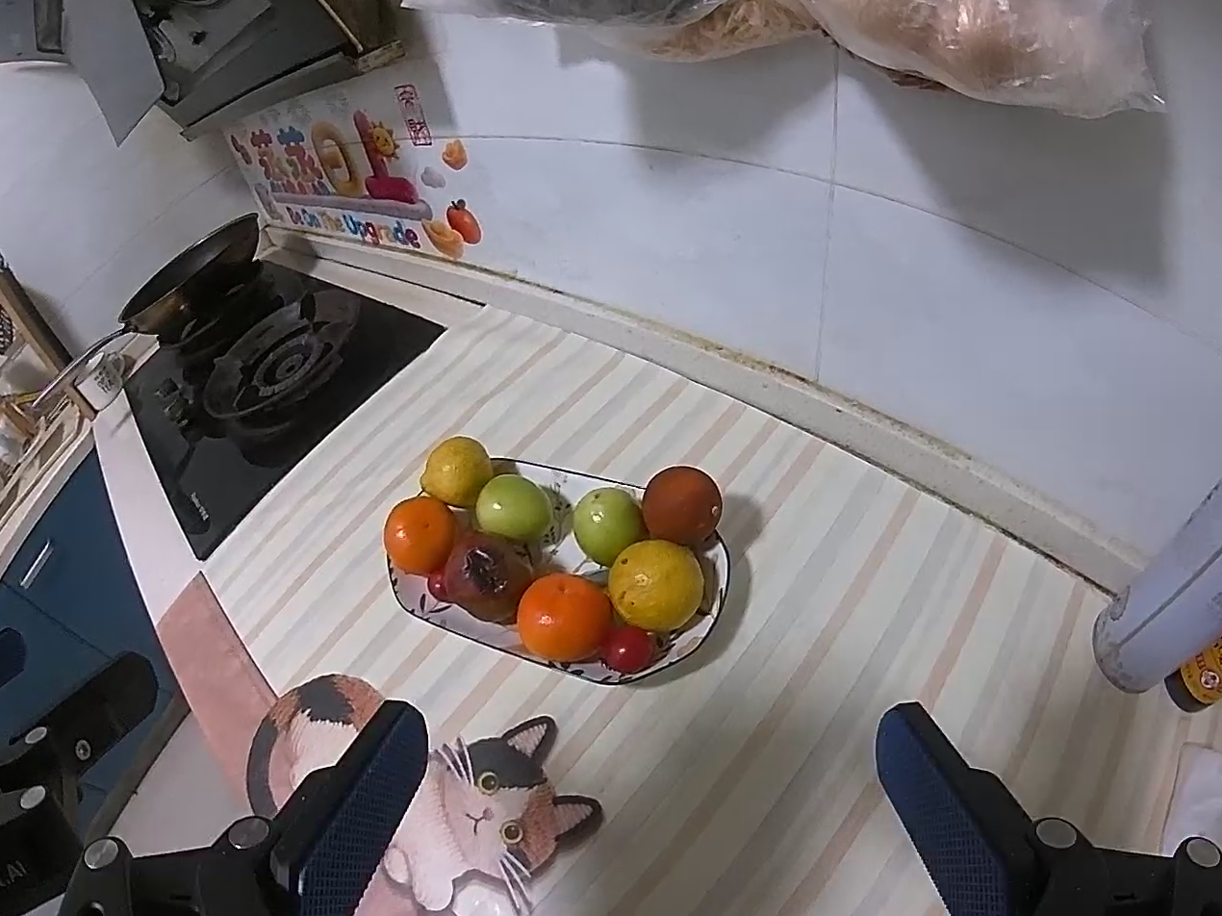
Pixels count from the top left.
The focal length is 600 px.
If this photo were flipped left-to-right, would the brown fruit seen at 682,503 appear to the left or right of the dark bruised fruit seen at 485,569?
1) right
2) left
2
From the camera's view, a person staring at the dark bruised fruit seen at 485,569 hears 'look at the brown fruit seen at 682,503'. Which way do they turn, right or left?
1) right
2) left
1
